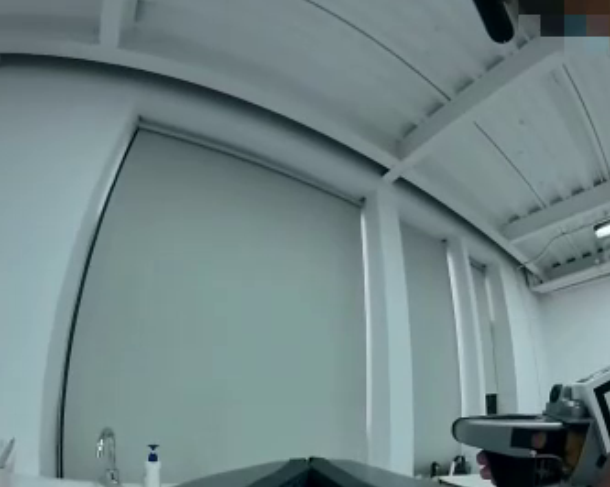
what depth is point (x=94, y=237) at
Reply in plain English. Answer: Point (x=94, y=237) is at a depth of 1.09 m.
Work out how far point (x=94, y=237) is from point (x=325, y=66). Reply in plain English. Answer: Going straight from point (x=94, y=237) to point (x=325, y=66) covers 1.48 m.
Tell me the distance from the viewpoint to point (x=99, y=297). Reply in plain English. Answer: Point (x=99, y=297) appears at a camera distance of 0.99 m.
Determine whether point (x=370, y=412) is positioned at a distance of less than 1 m from the camera. Answer: No.
